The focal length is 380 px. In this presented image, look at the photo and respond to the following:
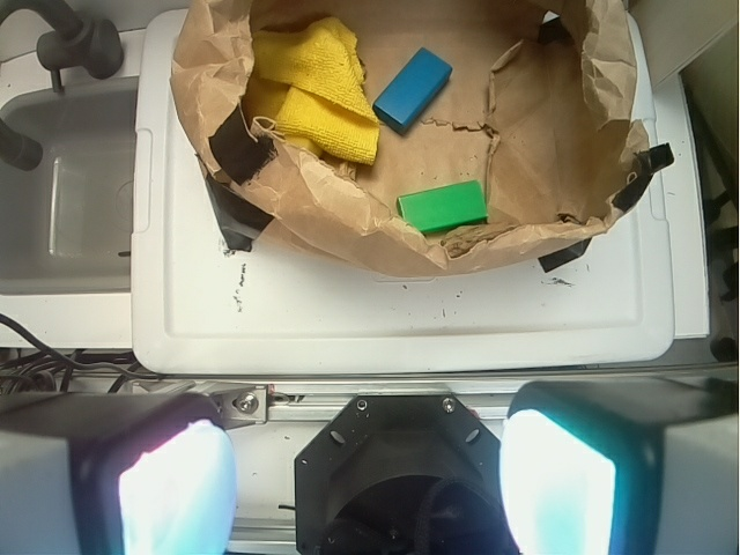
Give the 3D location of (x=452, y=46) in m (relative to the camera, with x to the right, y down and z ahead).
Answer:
(0.080, -0.186, 0.291)

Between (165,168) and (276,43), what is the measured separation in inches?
5.03

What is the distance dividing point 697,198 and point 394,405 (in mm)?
296

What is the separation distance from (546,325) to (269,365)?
0.210m

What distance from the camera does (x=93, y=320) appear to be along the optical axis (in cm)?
29.9

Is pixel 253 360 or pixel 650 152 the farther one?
pixel 253 360

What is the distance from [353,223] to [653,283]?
0.865ft

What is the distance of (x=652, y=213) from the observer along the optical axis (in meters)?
0.284

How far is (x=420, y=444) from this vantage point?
0.235 m

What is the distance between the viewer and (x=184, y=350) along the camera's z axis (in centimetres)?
28.8

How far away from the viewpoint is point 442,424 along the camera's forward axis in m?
0.262

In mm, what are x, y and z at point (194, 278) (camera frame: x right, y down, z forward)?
(-121, -4, 292)

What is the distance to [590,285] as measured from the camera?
28.3 cm

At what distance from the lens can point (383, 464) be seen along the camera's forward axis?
21.5 cm

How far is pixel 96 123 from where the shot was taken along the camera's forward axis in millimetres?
312

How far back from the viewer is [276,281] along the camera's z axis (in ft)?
0.950

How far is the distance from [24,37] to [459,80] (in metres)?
0.388

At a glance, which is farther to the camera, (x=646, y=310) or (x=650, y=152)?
(x=646, y=310)

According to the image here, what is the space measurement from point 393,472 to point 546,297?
0.174 meters

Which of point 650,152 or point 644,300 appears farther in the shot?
point 644,300

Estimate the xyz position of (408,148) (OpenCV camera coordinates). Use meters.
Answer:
(0.044, -0.103, 0.290)
